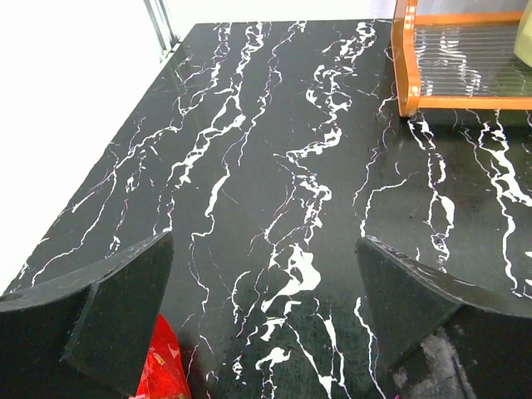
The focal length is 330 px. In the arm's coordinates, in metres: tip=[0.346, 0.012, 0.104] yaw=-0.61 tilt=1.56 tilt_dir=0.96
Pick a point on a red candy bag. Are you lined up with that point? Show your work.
Red candy bag: at (163, 380)
Spot straight below the gripper: (280, 318)
Offset right in the image ≈ -0.057 m
Offset up in the image ≈ -0.046 m
Image right, in the arm's axes = (cos(yaw), sin(yaw)) = (cos(-0.61), sin(-0.61)) = (0.820, -0.573)
Image up, in the arm's axes = (-sin(yaw), cos(yaw)) = (0.573, 0.820)
Move = offset right × image right + offset up × image up = -0.057 × (0.820, -0.573) + (-0.046) × (0.573, 0.820) = (-0.073, -0.005) m
Goal = tip + move = (0.346, 0.012) + (-0.073, -0.005) = (0.273, 0.007) m
Length of the move = √((-0.073)² + (-0.005)²) = 0.073 m
Lined up (within 0.02 m)? 0.073 ≥ 0.02, so no
